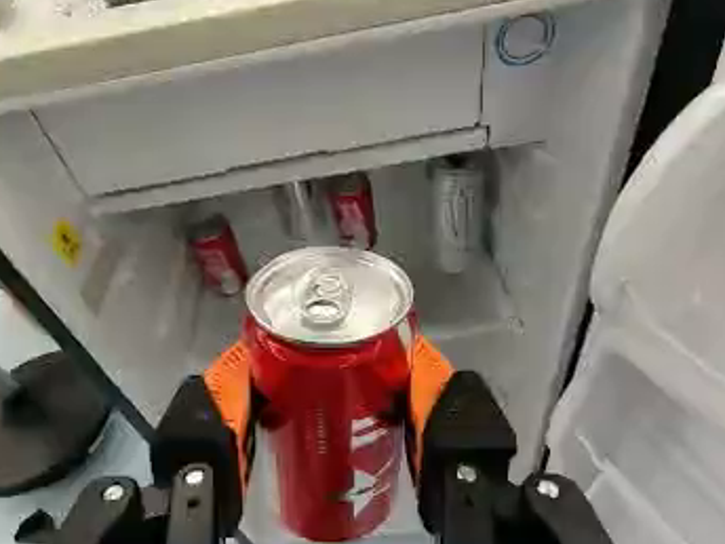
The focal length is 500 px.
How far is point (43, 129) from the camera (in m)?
0.377
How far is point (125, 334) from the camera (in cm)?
47.4
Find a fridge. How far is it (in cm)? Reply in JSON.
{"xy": [715, 302], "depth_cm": 25.3}
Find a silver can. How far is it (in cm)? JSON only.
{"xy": [458, 178], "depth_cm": 55.8}
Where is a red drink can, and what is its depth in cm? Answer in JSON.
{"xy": [331, 323], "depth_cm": 17.0}
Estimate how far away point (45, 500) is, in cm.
94.9
